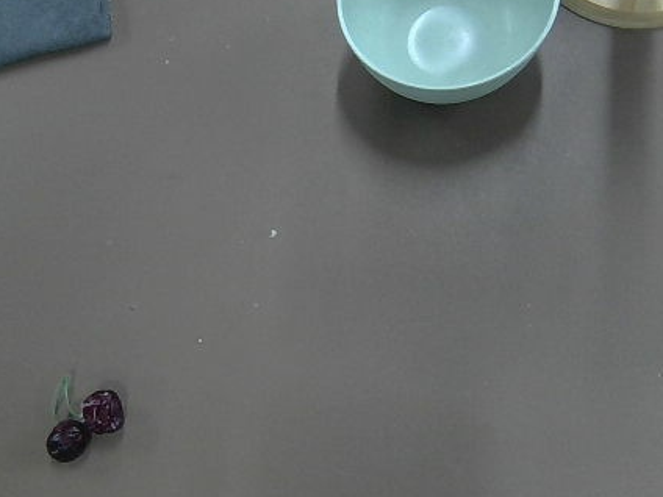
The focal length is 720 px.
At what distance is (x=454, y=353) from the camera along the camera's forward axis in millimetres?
438

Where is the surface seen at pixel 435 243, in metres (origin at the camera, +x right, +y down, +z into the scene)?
(0.066, -0.003, 0.460)

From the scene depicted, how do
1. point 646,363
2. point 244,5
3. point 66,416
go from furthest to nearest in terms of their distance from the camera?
point 244,5 > point 66,416 > point 646,363

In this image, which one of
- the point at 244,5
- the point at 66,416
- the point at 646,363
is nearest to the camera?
the point at 646,363

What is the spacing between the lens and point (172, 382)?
0.463m

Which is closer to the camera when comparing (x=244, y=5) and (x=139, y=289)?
(x=139, y=289)

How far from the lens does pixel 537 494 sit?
0.408 m

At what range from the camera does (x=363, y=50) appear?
461 millimetres

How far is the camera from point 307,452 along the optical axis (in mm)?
436

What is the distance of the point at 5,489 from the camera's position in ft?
1.513

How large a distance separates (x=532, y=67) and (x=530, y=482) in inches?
10.47

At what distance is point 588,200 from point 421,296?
121mm

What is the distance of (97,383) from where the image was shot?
1.547ft

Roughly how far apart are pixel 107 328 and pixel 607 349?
1.042ft

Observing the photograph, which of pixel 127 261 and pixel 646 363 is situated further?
pixel 127 261

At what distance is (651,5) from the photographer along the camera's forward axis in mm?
470

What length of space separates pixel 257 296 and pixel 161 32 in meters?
0.216

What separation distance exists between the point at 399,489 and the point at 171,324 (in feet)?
0.591

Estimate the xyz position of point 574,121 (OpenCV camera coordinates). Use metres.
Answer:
(0.157, -0.082, 0.468)

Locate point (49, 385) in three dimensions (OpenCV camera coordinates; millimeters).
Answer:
(-186, 90, 477)

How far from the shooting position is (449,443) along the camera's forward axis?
424 millimetres

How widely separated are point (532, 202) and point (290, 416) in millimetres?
203

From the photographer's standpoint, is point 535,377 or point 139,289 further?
point 139,289
